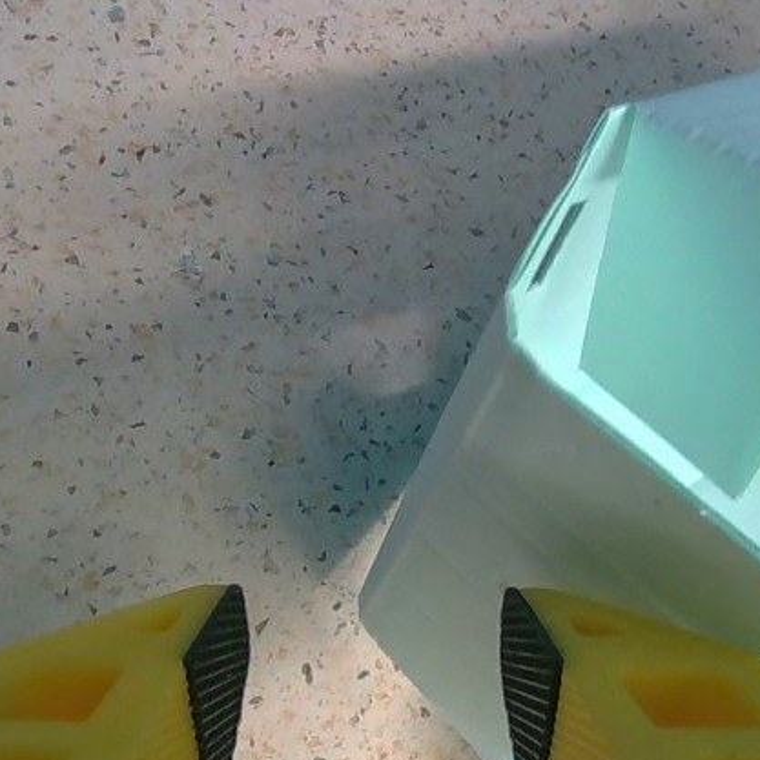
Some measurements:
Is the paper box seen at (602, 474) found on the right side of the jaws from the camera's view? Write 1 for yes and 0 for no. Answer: 1
